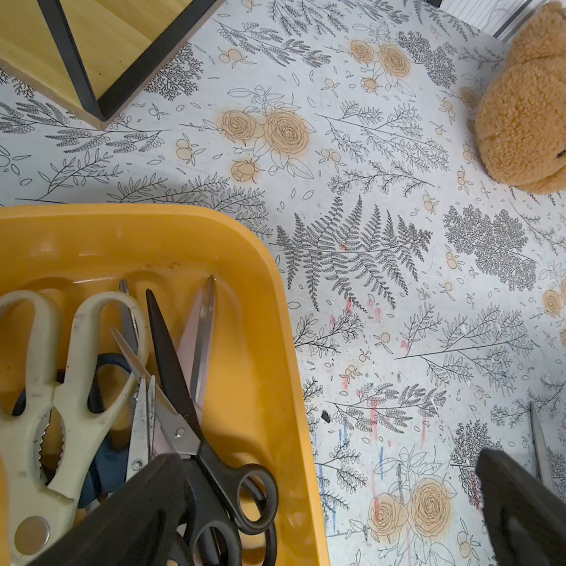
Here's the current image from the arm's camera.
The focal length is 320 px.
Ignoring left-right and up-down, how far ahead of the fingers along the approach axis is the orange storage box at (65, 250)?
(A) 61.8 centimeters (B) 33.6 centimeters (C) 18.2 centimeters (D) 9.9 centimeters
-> D
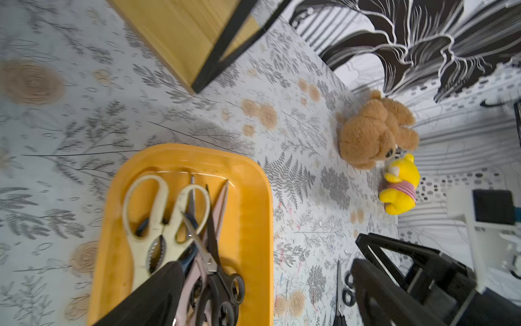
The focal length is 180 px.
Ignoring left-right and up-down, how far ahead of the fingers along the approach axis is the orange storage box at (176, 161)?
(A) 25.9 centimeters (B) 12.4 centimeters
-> B
